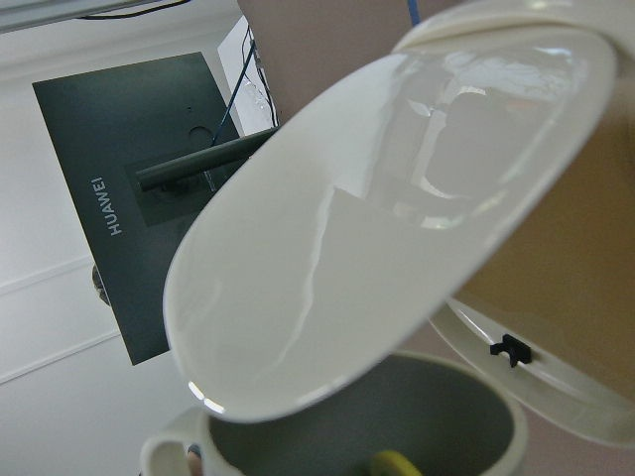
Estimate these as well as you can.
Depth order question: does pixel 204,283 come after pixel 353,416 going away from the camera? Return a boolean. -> False
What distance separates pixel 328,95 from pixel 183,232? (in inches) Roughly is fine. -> 28
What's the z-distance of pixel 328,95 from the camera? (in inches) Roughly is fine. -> 6
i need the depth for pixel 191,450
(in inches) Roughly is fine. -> 5
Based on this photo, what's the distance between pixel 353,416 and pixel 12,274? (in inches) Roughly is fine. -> 104
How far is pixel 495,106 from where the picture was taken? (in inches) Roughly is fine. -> 4
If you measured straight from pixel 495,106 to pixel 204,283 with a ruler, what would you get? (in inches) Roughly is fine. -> 3
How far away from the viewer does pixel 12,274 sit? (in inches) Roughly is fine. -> 90
